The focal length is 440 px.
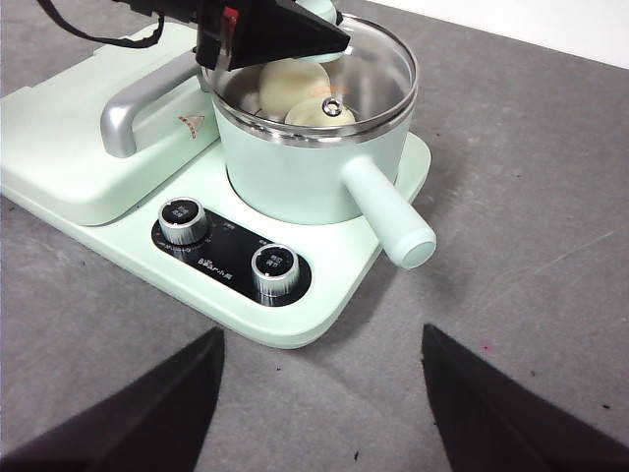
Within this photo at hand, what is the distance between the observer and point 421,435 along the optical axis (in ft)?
1.01

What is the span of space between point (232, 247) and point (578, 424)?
28.6 centimetres

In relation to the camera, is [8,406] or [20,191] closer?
[8,406]

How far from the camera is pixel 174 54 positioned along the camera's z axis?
0.46 meters

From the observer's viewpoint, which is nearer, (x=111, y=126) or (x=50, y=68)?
(x=111, y=126)

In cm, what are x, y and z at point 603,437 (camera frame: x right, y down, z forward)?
(4.5, 3.2, 7.1)

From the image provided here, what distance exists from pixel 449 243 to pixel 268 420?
22.8 cm

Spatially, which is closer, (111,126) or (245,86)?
(111,126)

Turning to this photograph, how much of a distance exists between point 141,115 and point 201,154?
6.3 cm

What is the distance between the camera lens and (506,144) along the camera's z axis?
1.707 ft

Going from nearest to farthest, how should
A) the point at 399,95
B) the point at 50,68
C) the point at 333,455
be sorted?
1. the point at 333,455
2. the point at 399,95
3. the point at 50,68

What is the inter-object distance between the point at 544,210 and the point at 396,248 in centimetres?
26.2

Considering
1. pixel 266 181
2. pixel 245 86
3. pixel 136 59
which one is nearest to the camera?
pixel 266 181

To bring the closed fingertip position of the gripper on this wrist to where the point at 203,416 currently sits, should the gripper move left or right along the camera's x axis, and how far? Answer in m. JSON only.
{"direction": "left", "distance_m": 0.029}

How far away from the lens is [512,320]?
369 mm

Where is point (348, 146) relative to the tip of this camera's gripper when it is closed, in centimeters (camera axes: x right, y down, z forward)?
(1.7, -8.9, 17.5)

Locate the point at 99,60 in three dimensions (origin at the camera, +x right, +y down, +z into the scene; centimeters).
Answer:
(-22.4, -17.6, 44.9)

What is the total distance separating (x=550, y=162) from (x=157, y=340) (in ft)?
1.46

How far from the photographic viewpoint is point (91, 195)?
12.93 inches

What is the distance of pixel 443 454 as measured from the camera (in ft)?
0.98

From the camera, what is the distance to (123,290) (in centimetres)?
37.4

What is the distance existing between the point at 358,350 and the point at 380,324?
0.03 m

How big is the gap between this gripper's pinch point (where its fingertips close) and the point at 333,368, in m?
0.23

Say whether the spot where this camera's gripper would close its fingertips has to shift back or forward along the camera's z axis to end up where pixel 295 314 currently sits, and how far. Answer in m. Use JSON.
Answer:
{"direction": "forward", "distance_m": 0.180}

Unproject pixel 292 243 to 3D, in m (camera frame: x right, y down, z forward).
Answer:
(-0.023, 0.007, 0.344)

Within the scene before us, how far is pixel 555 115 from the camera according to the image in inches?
22.07

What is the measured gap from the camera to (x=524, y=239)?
426mm
